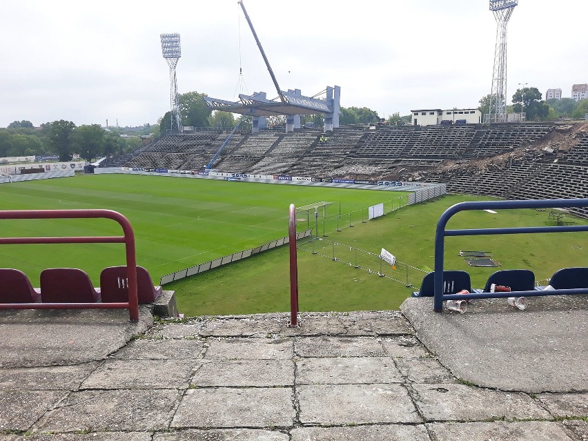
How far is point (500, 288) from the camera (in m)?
6.754
